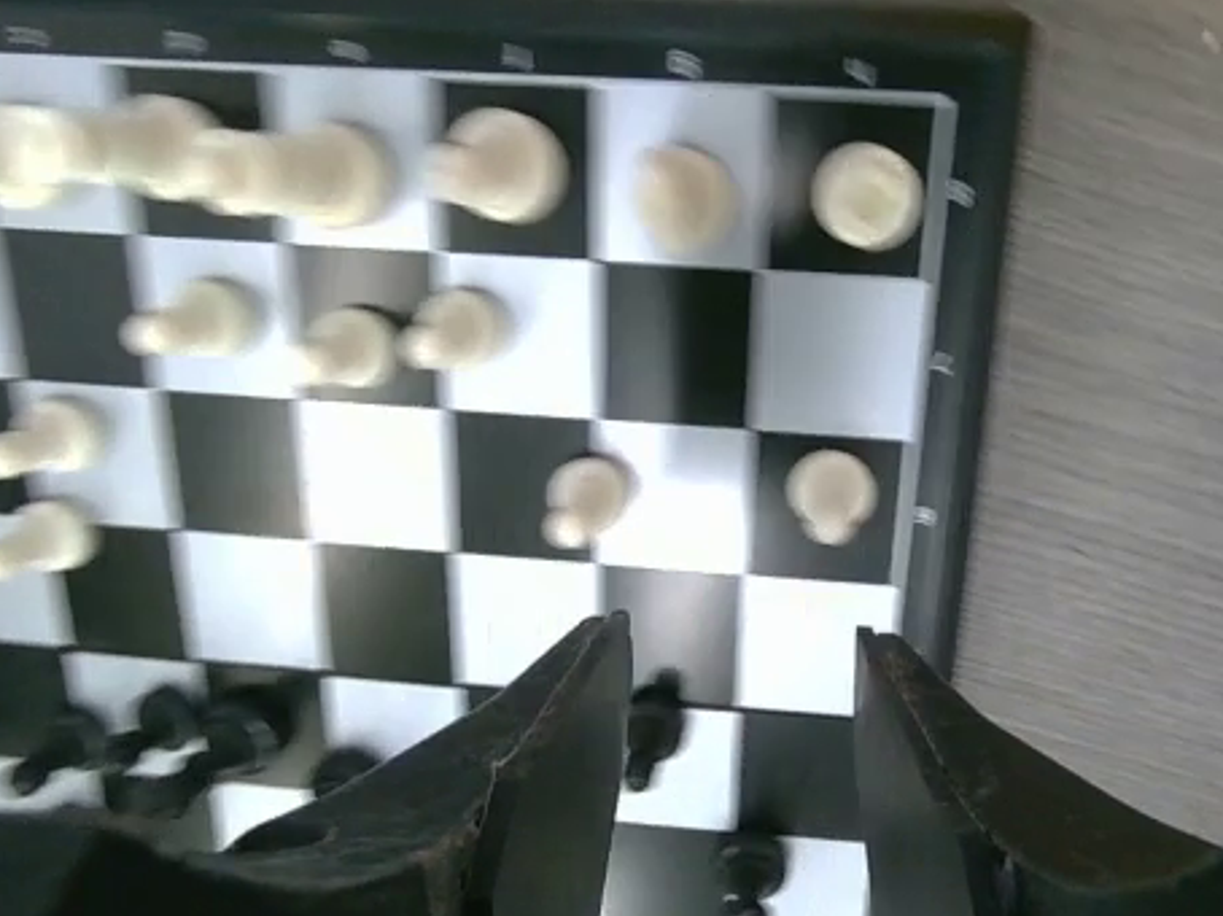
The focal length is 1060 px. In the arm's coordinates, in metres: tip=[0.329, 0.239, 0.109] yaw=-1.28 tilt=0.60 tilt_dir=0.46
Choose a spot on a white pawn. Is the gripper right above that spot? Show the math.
White pawn: at (55, 540)
Where the gripper would land: (781, 518)
Offset right in the image ≈ -0.156 m
Offset up in the image ≈ -0.008 m
Image right, in the arm's axes = (cos(yaw), sin(yaw)) = (cos(-1.28), sin(-1.28)) = (0.287, -0.958)
Image up, in the arm's axes = (-sin(yaw), cos(yaw)) = (0.958, 0.287)
Move = offset right · image right + offset up · image up = -0.156 · (0.287, -0.958) + (-0.008) · (0.958, 0.287) = (-0.052, 0.147) m
Target = tip + move = (0.329, 0.239) + (-0.052, 0.147) = (0.277, 0.386) m
Length of the move = √((-0.052)² + 0.147²) = 0.156 m
Lined up (within 0.02 m)? 0.156 ≥ 0.02, so no
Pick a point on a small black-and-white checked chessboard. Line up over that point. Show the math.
Small black-and-white checked chessboard: at (335, 540)
Where the gripper would land: (781, 518)
Offset right in the image ≈ -0.096 m
Offset up in the image ≈ -0.008 m
Image right, in the arm's axes = (cos(yaw), sin(yaw)) = (cos(-1.28), sin(-1.28)) = (0.287, -0.958)
Image up, in the arm's axes = (-sin(yaw), cos(yaw)) = (0.958, 0.287)
Move = offset right · image right + offset up · image up = -0.096 · (0.287, -0.958) + (-0.008) · (0.958, 0.287) = (-0.035, 0.090) m
Target = tip + move = (0.329, 0.239) + (-0.035, 0.090) = (0.294, 0.329) m
Length of the move = √((-0.035)² + 0.090²) = 0.097 m
Lined up to begin with (within 0.02 m)? 0.097 ≥ 0.02, so no
